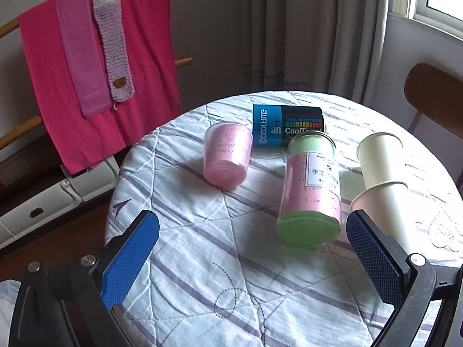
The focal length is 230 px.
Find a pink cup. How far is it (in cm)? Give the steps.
Position in the image: (228, 141)
Edges: (225, 188), (229, 122)
Size in the image = sqrt((229 - 225)^2 + (188 - 122)^2) = 66 px
Real size: about 8.8 cm
Distance = focal length * real size / size in the image = 230 * 8.8 / 66 = 30.7 cm
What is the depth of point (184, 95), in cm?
137.8
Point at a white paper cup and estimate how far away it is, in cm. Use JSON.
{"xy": [379, 152], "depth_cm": 26.1}
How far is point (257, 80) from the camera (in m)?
1.316
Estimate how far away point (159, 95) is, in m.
0.990
